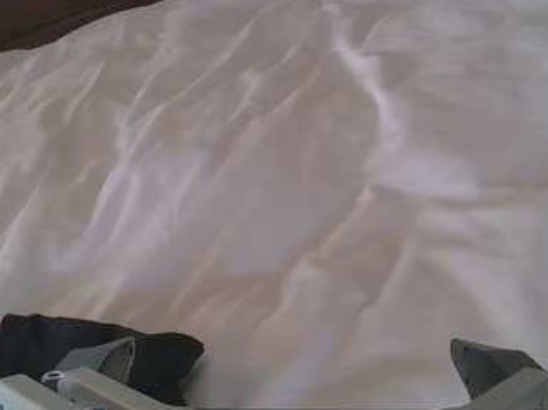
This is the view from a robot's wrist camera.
From this vantage point, how far off is the point at (143, 211)? [mm] Just the number.

577

How far apart are the point at (295, 194) and the point at (41, 332) in real space, point to point? [mm] Just the number.

215

How far into the scene is the point at (288, 264), counting from the camera? [mm] Just the number.

467

does the camera sit more than 1200 millimetres from the point at (363, 198)
Reply YES or NO.

NO

